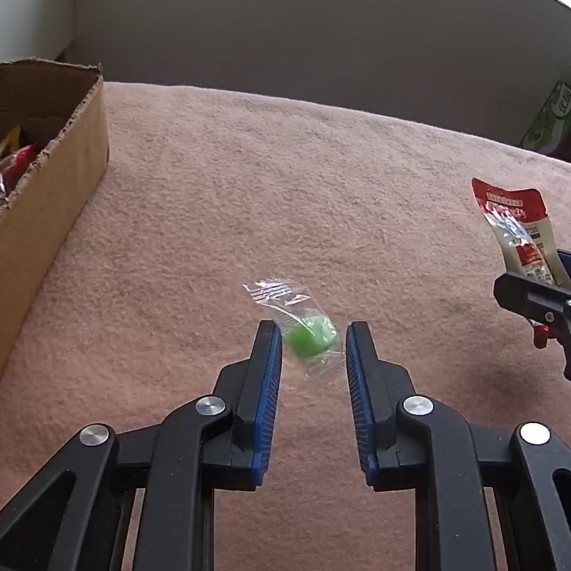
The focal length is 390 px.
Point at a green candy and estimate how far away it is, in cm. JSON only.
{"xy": [315, 335], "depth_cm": 11.3}
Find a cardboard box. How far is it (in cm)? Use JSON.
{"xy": [47, 94], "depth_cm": 18.4}
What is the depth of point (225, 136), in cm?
26.4
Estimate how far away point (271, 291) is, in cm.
13.2
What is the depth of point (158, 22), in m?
0.603
